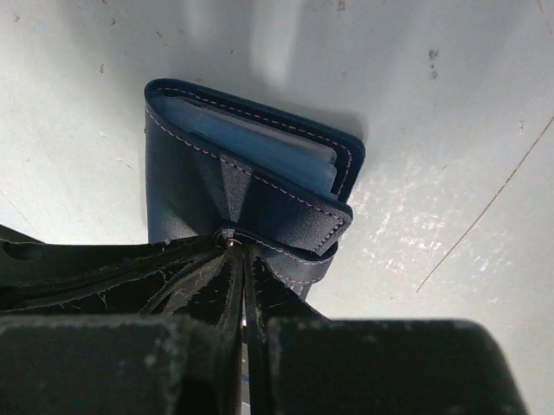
* **pixel (241, 220) distance to camera:** 13.6 centimetres
* **camera-nearest of pixel (480, 86) and pixel (84, 54):** pixel (480, 86)
* **pixel (9, 96) to pixel (84, 54) dist:** 6.0 centimetres
